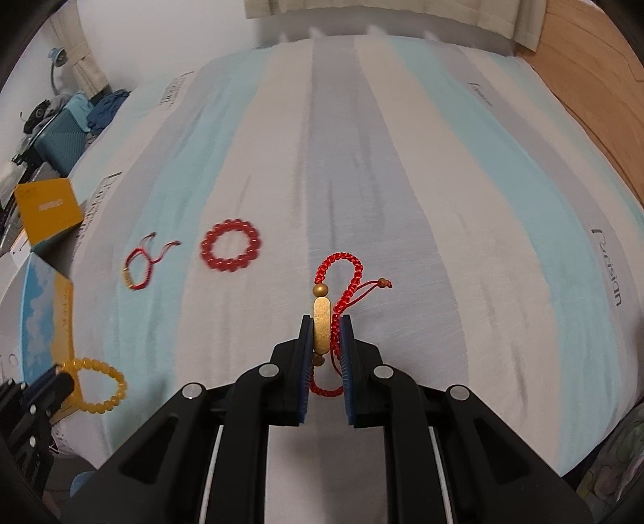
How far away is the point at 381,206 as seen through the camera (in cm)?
29.1

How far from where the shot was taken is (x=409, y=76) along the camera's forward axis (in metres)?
0.514

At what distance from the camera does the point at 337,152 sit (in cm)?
35.1

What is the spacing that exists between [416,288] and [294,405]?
0.199 meters

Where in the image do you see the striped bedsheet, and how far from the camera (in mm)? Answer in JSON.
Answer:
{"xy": [443, 202], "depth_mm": 290}

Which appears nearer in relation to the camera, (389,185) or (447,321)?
(447,321)

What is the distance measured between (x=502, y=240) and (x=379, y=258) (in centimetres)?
16.7

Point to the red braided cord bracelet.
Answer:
[336,298]

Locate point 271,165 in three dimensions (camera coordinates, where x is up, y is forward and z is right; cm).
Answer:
(14.5, 34.6, -8.5)

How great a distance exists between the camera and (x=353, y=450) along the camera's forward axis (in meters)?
0.172

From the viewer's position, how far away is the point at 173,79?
0.647 m

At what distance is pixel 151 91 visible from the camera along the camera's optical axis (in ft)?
2.119

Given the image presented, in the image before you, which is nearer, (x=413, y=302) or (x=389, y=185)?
(x=413, y=302)

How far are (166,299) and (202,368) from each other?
0.322 ft

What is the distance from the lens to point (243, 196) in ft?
1.043

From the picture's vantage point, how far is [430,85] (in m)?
0.492

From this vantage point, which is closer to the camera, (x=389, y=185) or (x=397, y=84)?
(x=389, y=185)

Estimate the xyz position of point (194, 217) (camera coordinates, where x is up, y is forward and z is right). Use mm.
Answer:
(63, 307, -188)

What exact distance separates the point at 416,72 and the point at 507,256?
0.609 m
